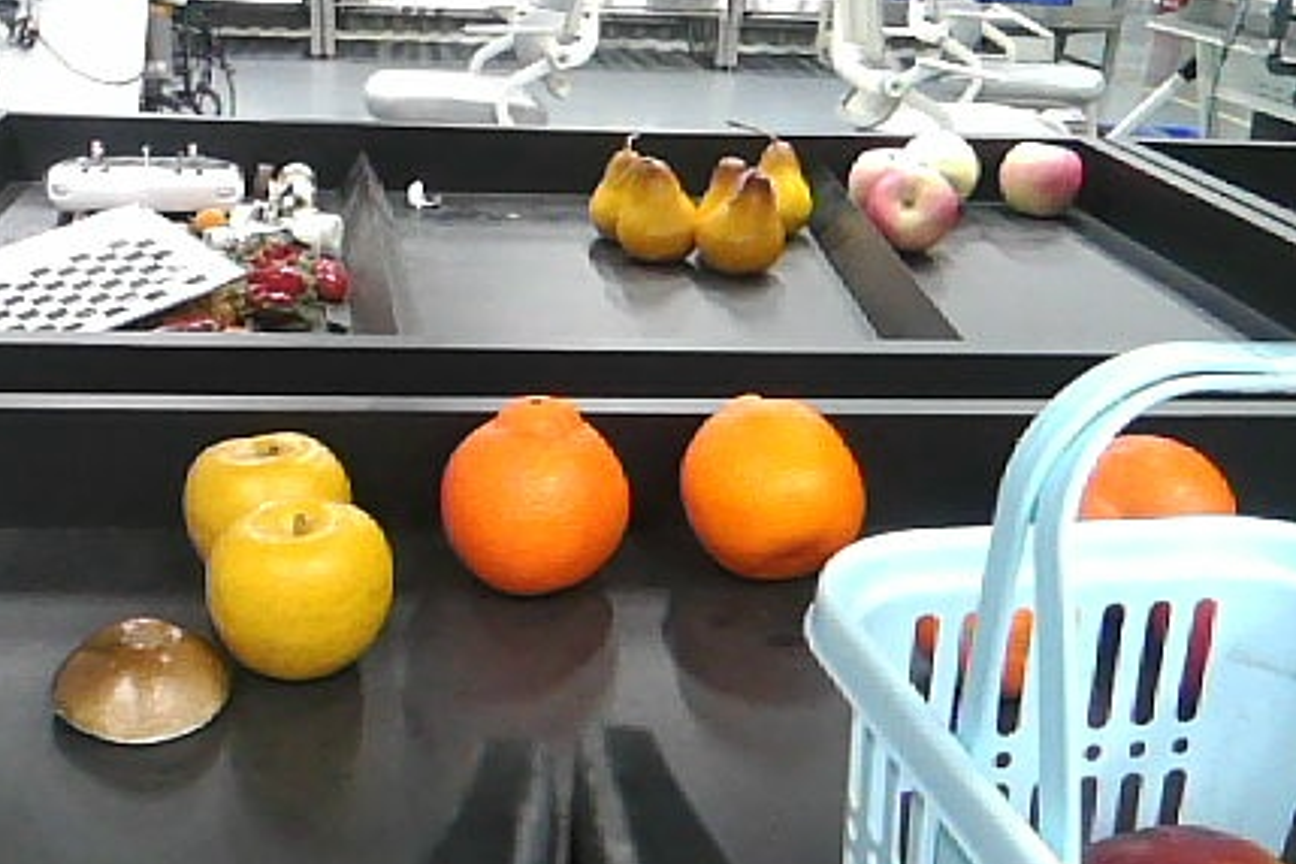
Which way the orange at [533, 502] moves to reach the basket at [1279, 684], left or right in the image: right.
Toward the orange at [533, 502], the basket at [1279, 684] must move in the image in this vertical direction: up.
